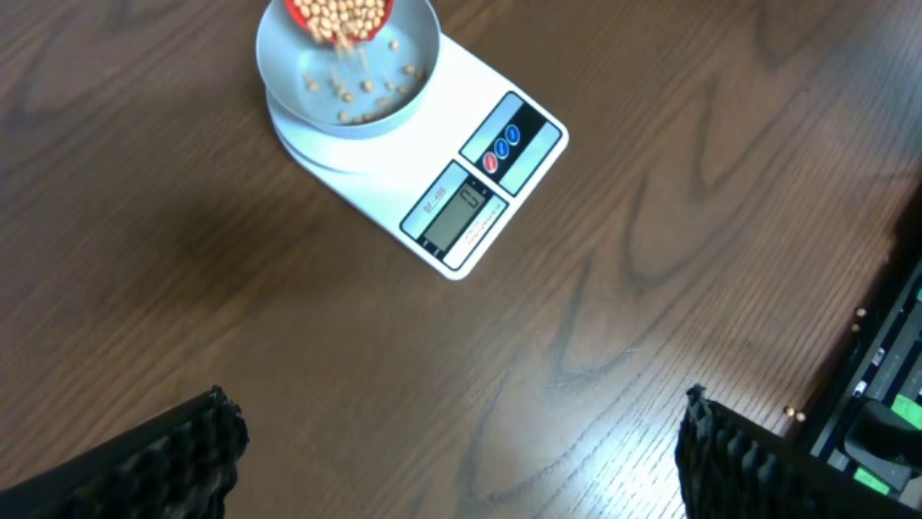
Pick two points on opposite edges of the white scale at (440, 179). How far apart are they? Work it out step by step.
True size ≈ 15.2 cm
Edge pixels: (353, 204), (469, 53)
Apparent size = √((469 - 353)² + (204 - 53)²) = 190 px
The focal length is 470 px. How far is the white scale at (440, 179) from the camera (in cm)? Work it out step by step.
Distance = focal length · true size / apparent size = 470 · 15.2 / 190 = 37.6 cm
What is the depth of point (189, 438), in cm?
8.1
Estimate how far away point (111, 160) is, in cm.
37.2
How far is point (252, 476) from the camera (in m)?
0.334
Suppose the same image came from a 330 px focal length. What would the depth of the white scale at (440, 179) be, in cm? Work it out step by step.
Distance = focal length · true size / apparent size = 330 · 15.2 / 190 = 26.4 cm
